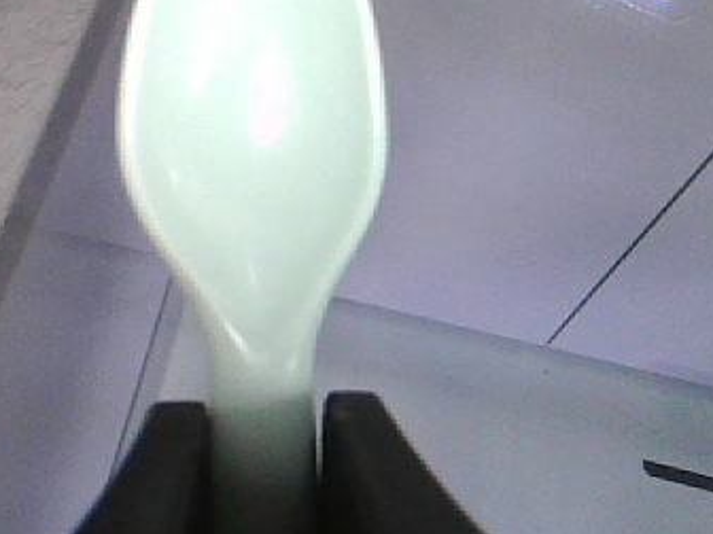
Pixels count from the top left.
### Between the surface at (56, 26) and the surface at (225, 422), what's the distance? Measure in millimeters. Format: JSON
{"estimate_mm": 358}

### Which is nearer to us in this shot, the surface at (387, 9) or the surface at (359, 458)? Format: JSON
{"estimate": "surface at (359, 458)"}

### How much distance lies between the spoon at (255, 145) and the surface at (219, 242), point to point? Measure in millimeters. Format: JSON
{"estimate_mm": 15}

